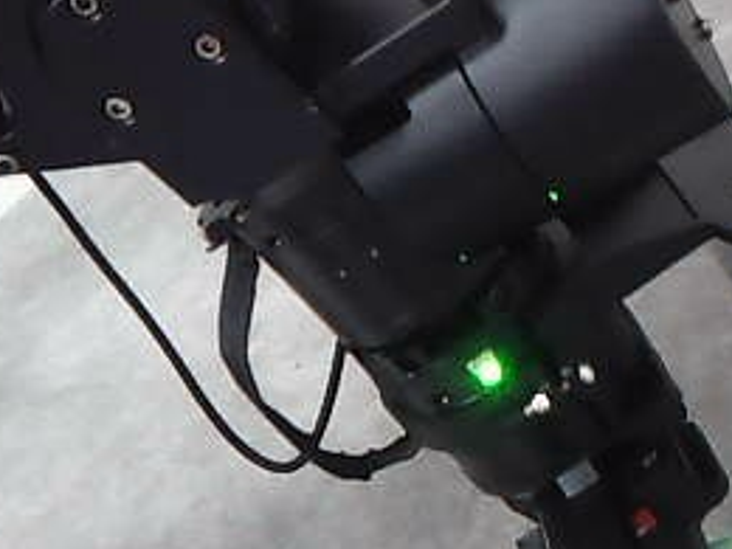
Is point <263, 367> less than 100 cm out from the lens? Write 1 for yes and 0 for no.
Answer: 1
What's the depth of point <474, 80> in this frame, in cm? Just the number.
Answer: 25.4
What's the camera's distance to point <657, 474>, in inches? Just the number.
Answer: 12.6
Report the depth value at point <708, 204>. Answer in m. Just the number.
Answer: 0.278
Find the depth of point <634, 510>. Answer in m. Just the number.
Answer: 0.321
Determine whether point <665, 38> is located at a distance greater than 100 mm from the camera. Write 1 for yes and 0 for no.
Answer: 1
